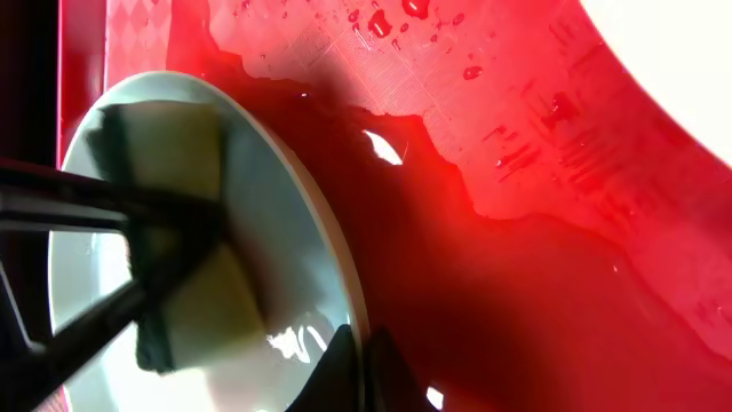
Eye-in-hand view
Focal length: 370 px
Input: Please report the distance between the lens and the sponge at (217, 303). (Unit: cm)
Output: about 11.7 cm
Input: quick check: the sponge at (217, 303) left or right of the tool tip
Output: left
